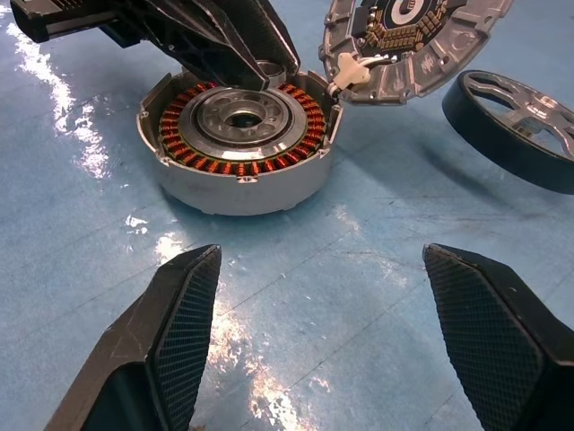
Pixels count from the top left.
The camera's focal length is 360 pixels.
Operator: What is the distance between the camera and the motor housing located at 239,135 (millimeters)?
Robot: Approx. 162 millimeters
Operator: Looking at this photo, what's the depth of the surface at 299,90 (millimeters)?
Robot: Approx. 186 millimeters
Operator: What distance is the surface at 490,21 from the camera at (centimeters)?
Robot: Approx. 12.3 centimeters
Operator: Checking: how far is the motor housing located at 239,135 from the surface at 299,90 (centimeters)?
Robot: Approx. 4.8 centimeters
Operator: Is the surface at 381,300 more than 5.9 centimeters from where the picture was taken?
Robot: Yes
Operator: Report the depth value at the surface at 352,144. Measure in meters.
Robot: Approx. 0.198 meters
